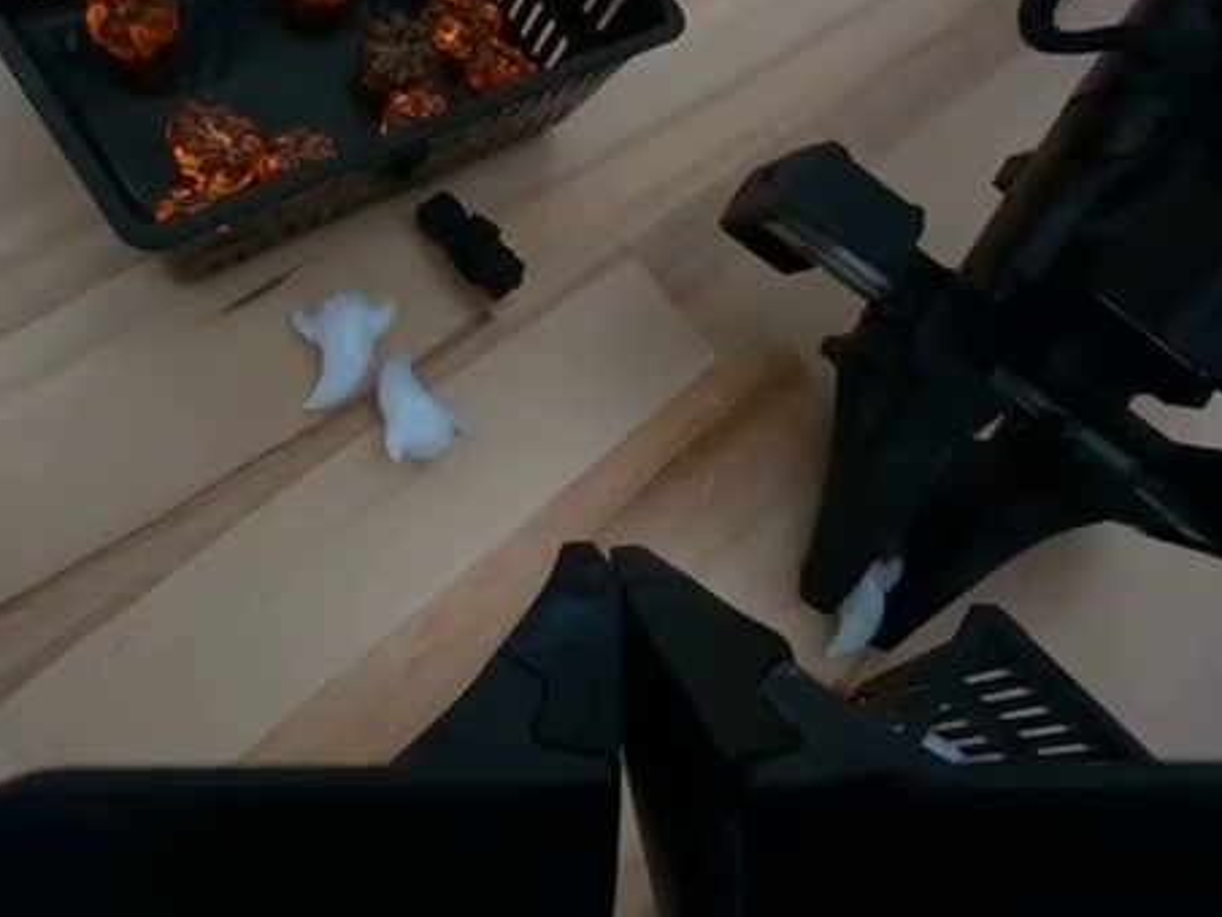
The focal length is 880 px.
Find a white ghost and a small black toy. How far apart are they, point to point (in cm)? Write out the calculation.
White ghost: at (344, 325), depth ≈ 22.6 cm
Small black toy: at (452, 228), depth ≈ 24.2 cm
Gap in the image plane ≈ 3.9 cm
Depth gap = 24.2 - 22.6 = 1.6 cm
Total distance = √(gap in the image plane² + depth gap²) = √(3.9² + 1.6²) = 4.2 cm
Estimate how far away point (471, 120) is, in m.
0.211
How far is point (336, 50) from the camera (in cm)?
25.8
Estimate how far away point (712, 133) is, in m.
0.297
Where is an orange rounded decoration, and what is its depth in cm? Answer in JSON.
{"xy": [128, 6], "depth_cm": 23.1}
